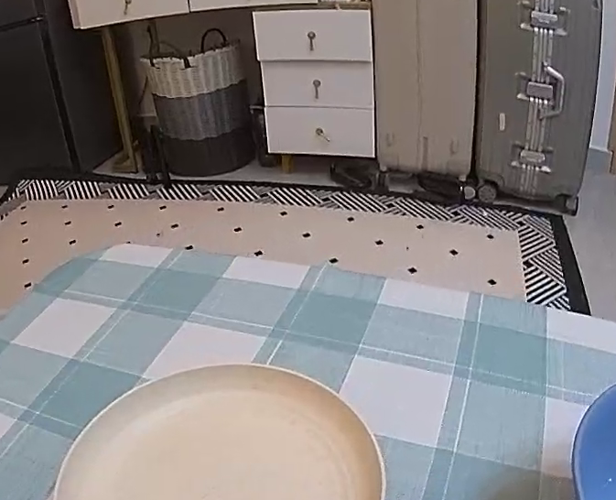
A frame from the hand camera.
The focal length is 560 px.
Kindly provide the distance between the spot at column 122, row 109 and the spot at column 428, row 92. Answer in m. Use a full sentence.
The estimated distance from the spot at column 428, row 92 to the spot at column 122, row 109 is 1.278 metres.

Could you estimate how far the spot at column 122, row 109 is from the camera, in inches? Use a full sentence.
Looking through the camera, the spot at column 122, row 109 is about 90.2 inches away.

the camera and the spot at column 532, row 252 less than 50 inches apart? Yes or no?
No.

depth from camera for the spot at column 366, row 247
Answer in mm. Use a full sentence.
Looking through the camera, the spot at column 366, row 247 is about 1652 millimetres away.

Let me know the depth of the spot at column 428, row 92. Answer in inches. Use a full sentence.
The spot at column 428, row 92 has a depth from the camera of 71.8 inches.

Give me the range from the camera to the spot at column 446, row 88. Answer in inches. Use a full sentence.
The spot at column 446, row 88 is at a depth of 70.9 inches.

